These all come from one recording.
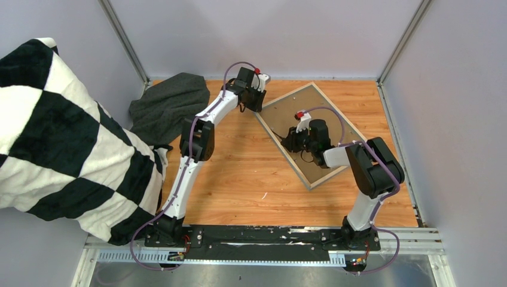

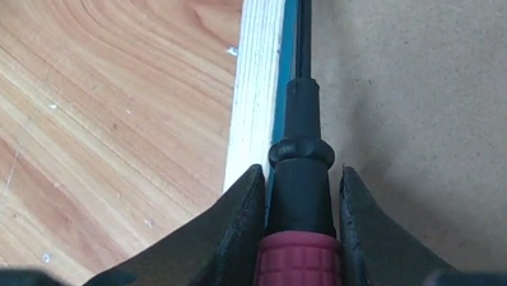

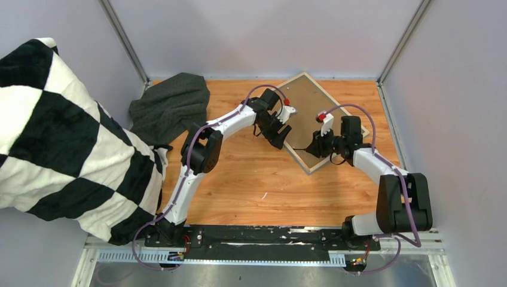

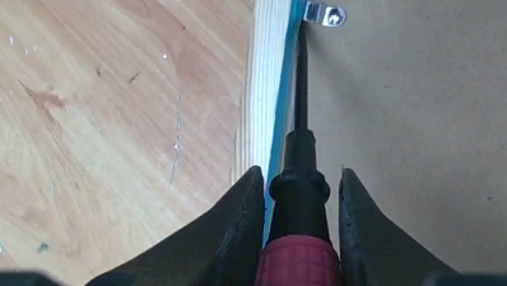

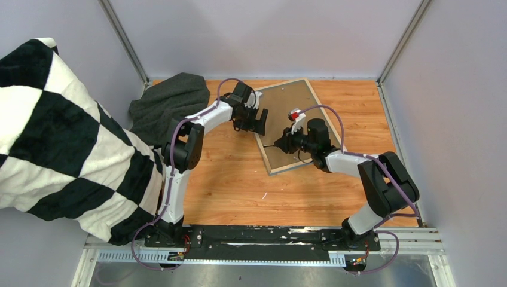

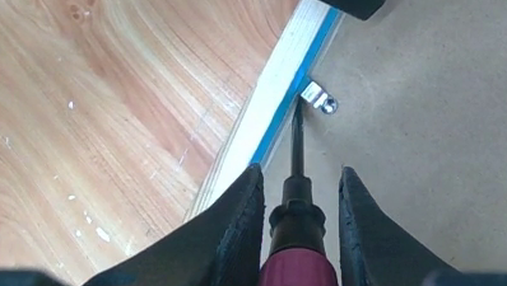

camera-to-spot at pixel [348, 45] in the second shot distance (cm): 16.6
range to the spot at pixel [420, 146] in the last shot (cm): 21.3
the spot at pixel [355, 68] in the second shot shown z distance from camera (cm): 16.5
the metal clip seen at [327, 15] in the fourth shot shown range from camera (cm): 21.1
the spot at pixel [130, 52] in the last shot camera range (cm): 28.3
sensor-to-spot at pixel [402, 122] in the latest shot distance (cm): 21.8
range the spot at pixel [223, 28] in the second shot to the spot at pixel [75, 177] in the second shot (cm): 7.7
